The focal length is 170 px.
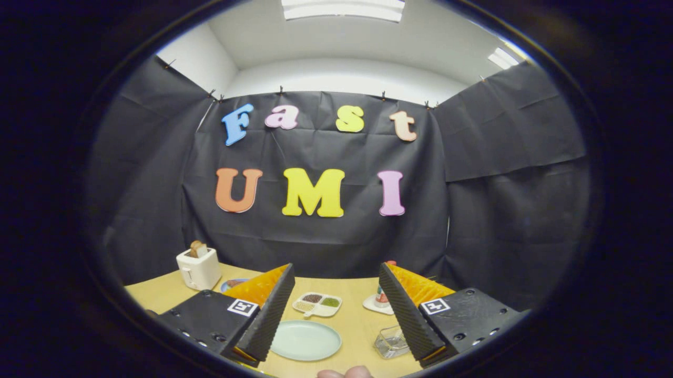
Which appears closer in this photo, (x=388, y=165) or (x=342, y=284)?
(x=342, y=284)

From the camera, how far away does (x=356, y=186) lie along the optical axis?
0.987 m

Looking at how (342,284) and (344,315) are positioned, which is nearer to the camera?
(344,315)

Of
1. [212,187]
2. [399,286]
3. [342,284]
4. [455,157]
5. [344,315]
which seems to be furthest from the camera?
[455,157]

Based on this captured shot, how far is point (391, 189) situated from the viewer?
992 mm

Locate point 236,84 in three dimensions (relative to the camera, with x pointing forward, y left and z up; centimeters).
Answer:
(102.5, 100.1, 119.2)

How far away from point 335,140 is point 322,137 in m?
0.081

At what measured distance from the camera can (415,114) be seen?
1.106 metres

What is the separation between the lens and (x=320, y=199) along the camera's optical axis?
0.940 meters

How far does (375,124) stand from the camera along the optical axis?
3.522 ft

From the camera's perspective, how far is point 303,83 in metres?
1.076

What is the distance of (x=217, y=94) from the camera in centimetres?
97.4

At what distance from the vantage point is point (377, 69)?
117.5cm

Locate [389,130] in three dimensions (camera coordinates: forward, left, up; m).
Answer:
(1.069, -0.333, 0.492)

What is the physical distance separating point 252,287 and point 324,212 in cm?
84.6

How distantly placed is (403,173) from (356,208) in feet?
1.290

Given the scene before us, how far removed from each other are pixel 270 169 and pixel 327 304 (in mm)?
853
